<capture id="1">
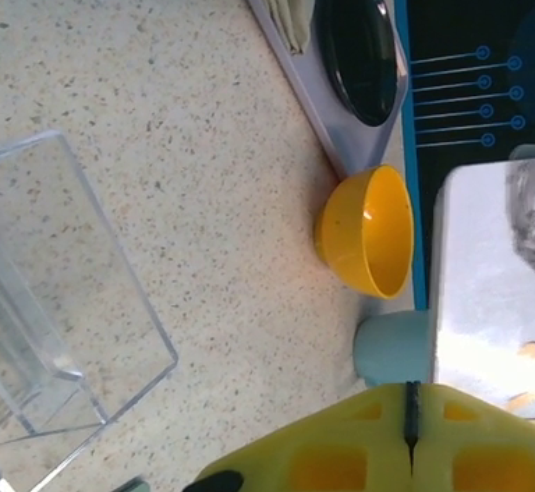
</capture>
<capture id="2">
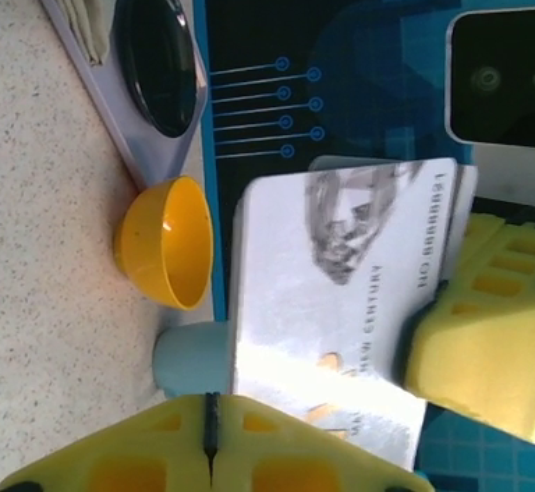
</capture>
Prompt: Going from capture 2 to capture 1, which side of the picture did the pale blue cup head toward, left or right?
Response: Right

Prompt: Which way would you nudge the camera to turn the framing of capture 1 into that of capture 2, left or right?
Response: Right

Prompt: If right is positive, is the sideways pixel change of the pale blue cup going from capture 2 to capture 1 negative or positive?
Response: Positive

